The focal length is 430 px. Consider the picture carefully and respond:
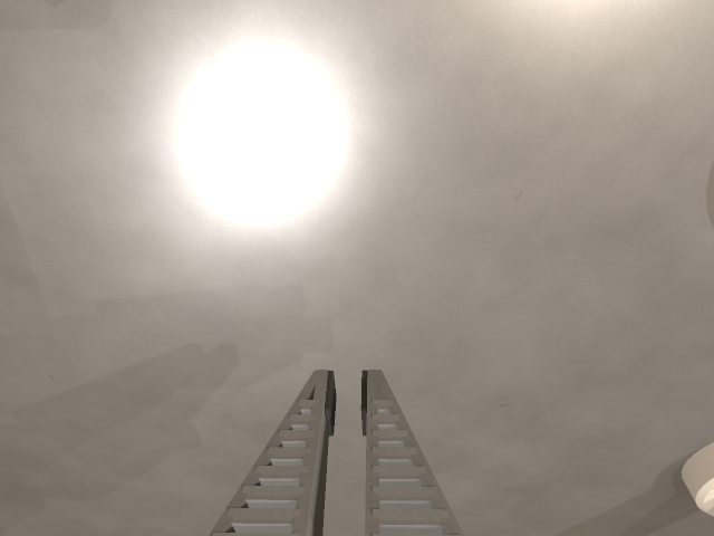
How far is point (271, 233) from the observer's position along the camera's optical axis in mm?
187

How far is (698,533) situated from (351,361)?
0.348 metres

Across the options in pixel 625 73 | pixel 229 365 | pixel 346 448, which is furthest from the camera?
pixel 346 448

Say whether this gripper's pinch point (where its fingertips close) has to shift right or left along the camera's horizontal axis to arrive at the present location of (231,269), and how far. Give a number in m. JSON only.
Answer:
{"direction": "left", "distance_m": 0.055}

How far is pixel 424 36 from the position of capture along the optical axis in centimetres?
13.8

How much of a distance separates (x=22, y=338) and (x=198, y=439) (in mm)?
122

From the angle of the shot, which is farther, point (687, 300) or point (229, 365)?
point (229, 365)

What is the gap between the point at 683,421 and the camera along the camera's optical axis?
261 mm

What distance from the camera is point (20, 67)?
14.9 cm

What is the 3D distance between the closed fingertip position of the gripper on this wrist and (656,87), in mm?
143

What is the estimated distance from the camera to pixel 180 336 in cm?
23.0

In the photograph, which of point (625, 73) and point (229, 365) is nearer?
point (625, 73)

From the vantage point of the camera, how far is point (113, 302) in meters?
0.216

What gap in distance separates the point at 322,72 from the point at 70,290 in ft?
0.539

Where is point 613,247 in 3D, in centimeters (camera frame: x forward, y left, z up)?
(18.5, -11.0, 0.9)

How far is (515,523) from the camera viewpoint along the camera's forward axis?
0.355 metres

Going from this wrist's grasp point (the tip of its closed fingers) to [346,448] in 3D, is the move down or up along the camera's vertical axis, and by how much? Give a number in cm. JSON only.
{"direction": "down", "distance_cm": 8.4}

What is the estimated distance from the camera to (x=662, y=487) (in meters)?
0.311

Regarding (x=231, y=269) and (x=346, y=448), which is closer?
(x=231, y=269)

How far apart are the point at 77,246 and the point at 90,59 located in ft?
0.282

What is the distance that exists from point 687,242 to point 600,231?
0.038 metres

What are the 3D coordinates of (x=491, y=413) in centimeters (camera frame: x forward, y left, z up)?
(26.3, -8.2, -8.8)

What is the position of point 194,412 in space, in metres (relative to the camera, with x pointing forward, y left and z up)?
(0.273, 0.103, -0.091)

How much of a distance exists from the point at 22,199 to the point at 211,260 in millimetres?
79

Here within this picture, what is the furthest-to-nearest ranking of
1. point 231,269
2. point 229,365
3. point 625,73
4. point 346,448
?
1. point 346,448
2. point 229,365
3. point 231,269
4. point 625,73

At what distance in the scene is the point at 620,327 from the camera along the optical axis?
0.215 metres

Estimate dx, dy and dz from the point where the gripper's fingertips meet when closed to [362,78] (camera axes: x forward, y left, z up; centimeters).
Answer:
(0.3, -0.4, 10.3)
